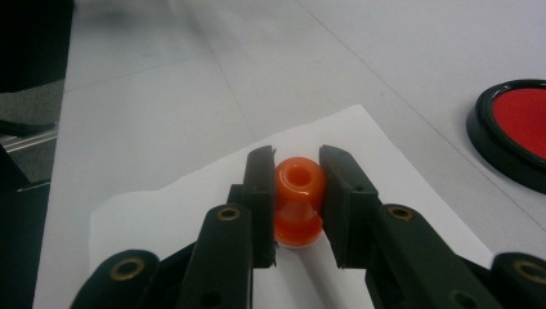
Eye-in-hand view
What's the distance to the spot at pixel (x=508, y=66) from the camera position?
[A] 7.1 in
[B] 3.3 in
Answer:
A
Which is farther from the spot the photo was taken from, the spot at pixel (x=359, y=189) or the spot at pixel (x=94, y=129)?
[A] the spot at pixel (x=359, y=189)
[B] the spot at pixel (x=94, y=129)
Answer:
B
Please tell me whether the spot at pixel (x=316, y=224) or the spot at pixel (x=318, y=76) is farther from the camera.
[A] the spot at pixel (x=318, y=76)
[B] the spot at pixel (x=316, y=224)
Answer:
A
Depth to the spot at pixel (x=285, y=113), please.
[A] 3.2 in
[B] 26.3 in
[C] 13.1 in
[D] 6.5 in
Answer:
D
